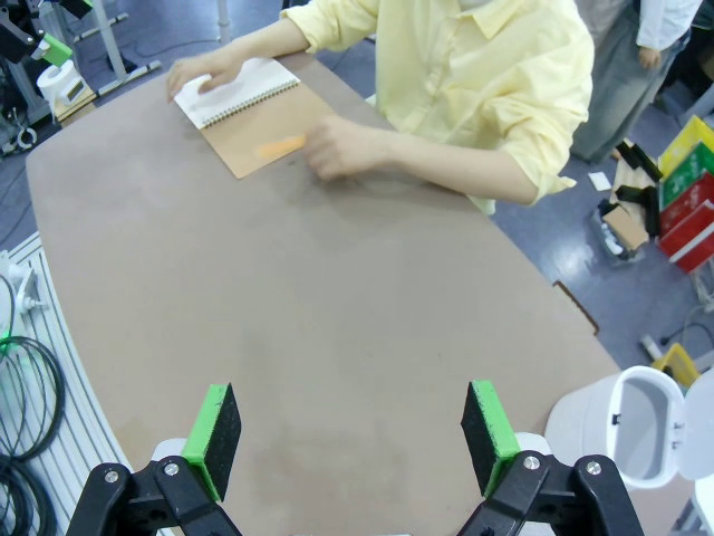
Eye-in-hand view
With the spot at pixel column 58, row 323 as zero, what's the depth of the spot at pixel column 663, row 303? Tell me briefly.
3.4ft more distance.
I want to know how far the spot at pixel column 485, row 141 is from the camera. Tell me briefly.
Around 2.1ft.
The spot at pixel column 663, row 303 from the spot at pixel column 485, row 141, distance? Tell me briefly.
About 5.5ft, straight-line.
How far is it from the spot at pixel column 184, row 36 over to the spot at pixel column 11, row 189? Tell me briefly.
Approximately 4.9ft.
Is the spot at pixel column 11, row 189 at a shallower depth than the spot at pixel column 482, row 319? Reply YES or NO.
NO
How far from the camera would you say the spot at pixel column 184, row 36 is? Tell me briefly.
7.2ft or so.
The spot at pixel column 608, row 227 is how far from the camera? Tell me briefly.
5.3ft from the camera.
Find the real distance, not the image one, between the spot at pixel column 58, row 323 and the spot at pixel column 608, row 227. Answer in a sentence.
They're about 6.6ft apart.
